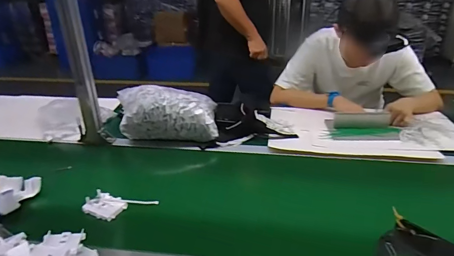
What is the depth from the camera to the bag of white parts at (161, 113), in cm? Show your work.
Opposite edges: (118, 100), (216, 104)
Real span across the line of sight ≈ 31.3 cm
Span in pixels = √((216 − 118)² + (104 − 100)²) = 98 px
Focal length ≈ 340 px
Distance = focal length × real span ÷ span in pixels = 340 × 31.3 ÷ 98 = 108.6 cm
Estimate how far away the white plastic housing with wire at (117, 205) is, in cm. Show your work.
Opposite edges: (82, 209), (158, 201)
Real span across the line of sight ≈ 18.0 cm
Span in pixels = √((158 − 82)² + (209 − 201)²) = 76 px
Distance = focal length × real span ÷ span in pixels = 340 × 18.0 ÷ 76 = 80.5 cm
